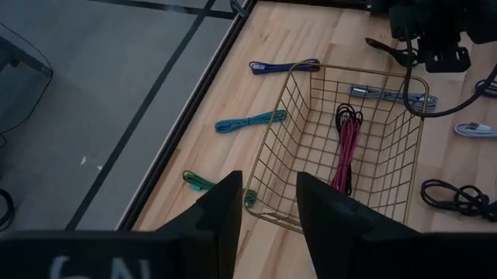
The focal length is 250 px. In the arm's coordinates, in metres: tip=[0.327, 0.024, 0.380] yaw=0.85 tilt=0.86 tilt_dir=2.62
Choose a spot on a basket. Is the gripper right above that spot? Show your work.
Basket: pixel (299, 148)
Spot straight below the gripper: (306, 253)
Offset right in the image: about 0.007 m (measured parallel to the ground, though from here the point appears left of the landing spot)
Offset up in the image: about 0.200 m
Image right, in the arm's axes = (cos(yaw), sin(yaw)) = (cos(0.85), sin(0.85)) = (0.660, 0.751)
Image up, in the arm's axes = (-sin(yaw), cos(yaw)) = (-0.751, 0.660)
Move = offset right * image right + offset up * image up = 0.007 * (0.660, 0.751) + 0.200 * (-0.751, 0.660) = (-0.146, 0.137) m
Target = tip + move = (0.327, 0.024) + (-0.146, 0.137) = (0.181, 0.161) m
Length of the move = sqrt((-0.146)^2 + 0.137^2) = 0.200 m
Lined up (within 0.02 m)? 0.200 >= 0.02, so no
